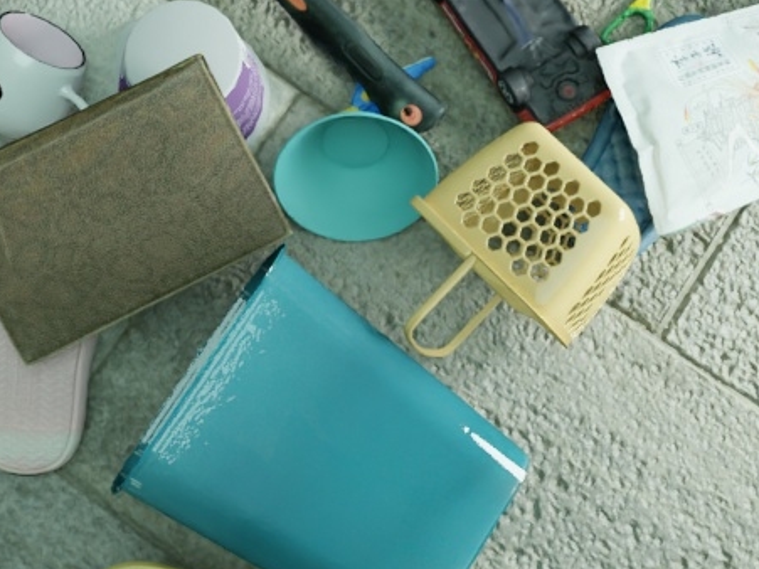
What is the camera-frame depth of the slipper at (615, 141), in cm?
117.9
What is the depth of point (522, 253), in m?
1.010
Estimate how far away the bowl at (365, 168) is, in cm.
115.4
